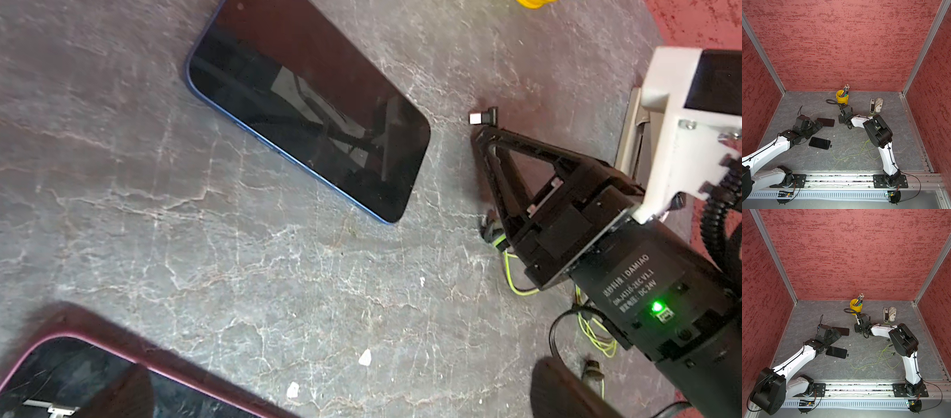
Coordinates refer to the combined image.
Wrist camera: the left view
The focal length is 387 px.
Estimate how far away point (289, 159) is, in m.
0.197
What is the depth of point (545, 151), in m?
0.242
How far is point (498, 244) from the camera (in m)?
0.294
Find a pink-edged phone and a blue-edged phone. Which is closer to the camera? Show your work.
Pink-edged phone: at (192, 416), depth: about 16.3 cm
Blue-edged phone: at (308, 87), depth: about 19.8 cm
Depths: 16.3 < 19.8
Answer: pink-edged phone
